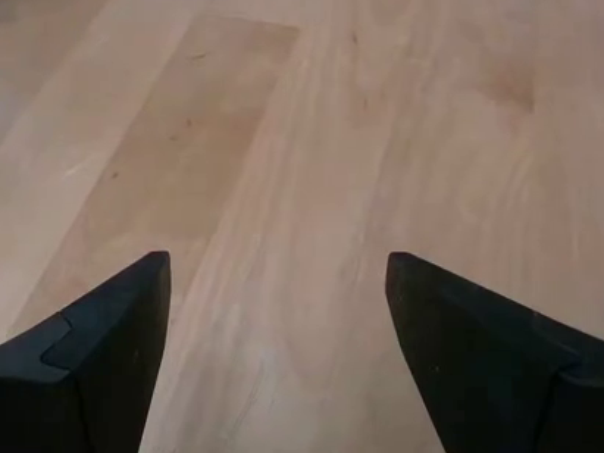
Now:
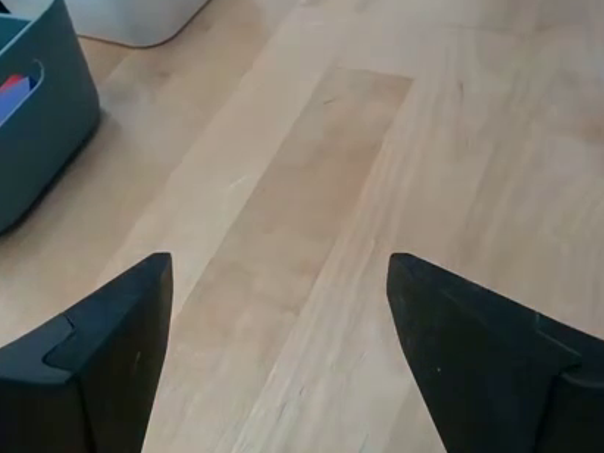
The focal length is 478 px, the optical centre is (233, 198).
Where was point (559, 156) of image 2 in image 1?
[468, 117]
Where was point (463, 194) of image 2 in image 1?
[366, 168]
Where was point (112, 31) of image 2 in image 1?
out of view
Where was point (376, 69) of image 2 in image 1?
[256, 18]
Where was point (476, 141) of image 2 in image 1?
[376, 102]
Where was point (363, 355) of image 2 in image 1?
[253, 394]
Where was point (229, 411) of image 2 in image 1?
out of view
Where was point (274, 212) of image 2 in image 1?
[130, 202]
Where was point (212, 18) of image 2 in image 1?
out of view
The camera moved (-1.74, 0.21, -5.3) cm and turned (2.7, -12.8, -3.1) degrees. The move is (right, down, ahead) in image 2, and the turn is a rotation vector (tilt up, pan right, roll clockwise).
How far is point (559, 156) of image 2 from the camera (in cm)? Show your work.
In image 1: (468, 117)
Lens distortion: small
With the camera's turn undone = (468, 117) rotated by (-2.7, 12.8, 3.1) degrees = (622, 147)
Shift in x = 622 - 559 = 63 px
Pixels from centre = 622 - 233 = 389 px
Depth = (focal length * move right - pixels from centre * move ahead) / shift = (478 * (-1.74) - 389 * (-5.3)) / 63 = (-831.72 - (-2061.7)) / 63 = 1229.98 / 63 = 19.5 cm
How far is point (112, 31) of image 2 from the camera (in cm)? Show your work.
In image 1: out of view, so can't triangulate
Depth ≈ 32.9 cm
